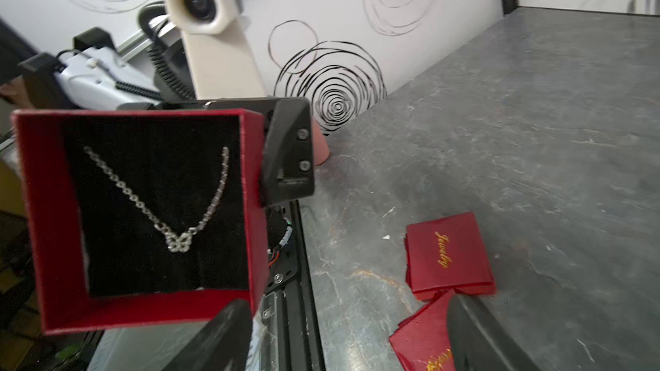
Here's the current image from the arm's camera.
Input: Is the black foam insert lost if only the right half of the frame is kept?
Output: Yes
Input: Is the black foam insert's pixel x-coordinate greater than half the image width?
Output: No
